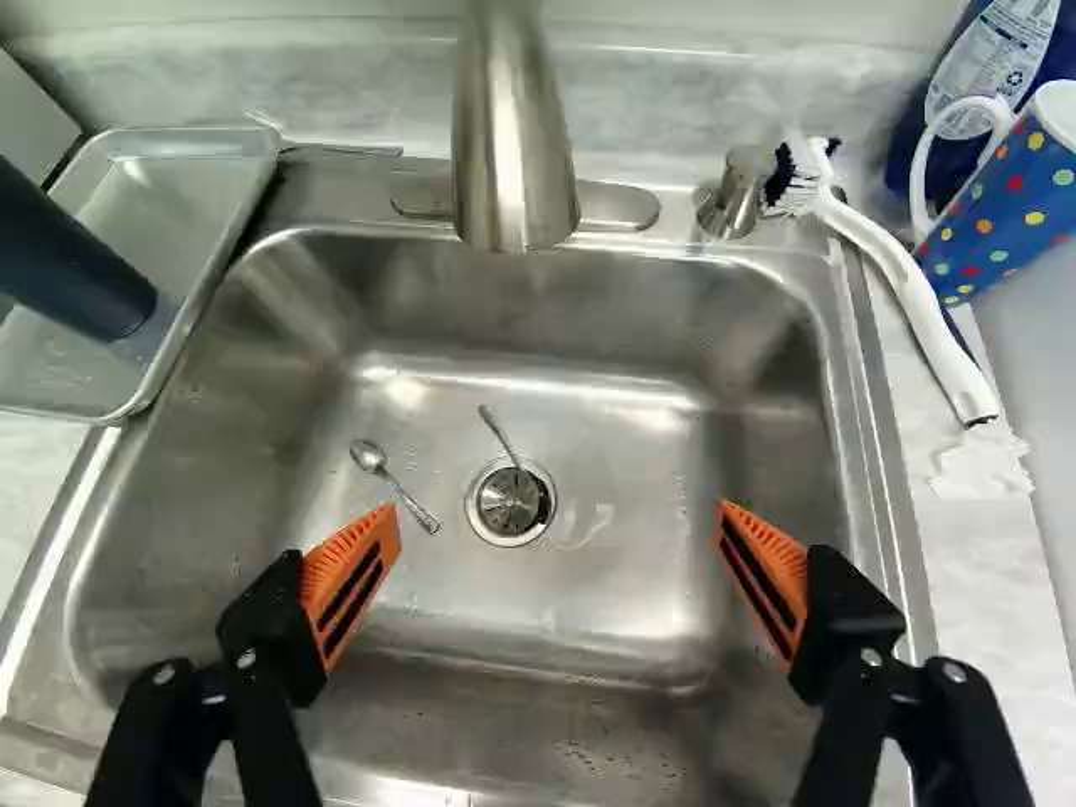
Would it be incorrect to say the faucet sits farther from the lens than the drain?
Answer: Yes.
If the faucet were picked up and set down right beside the drain, would it have moved mostly away from the camera or toward the camera?
Answer: Away from the camera.
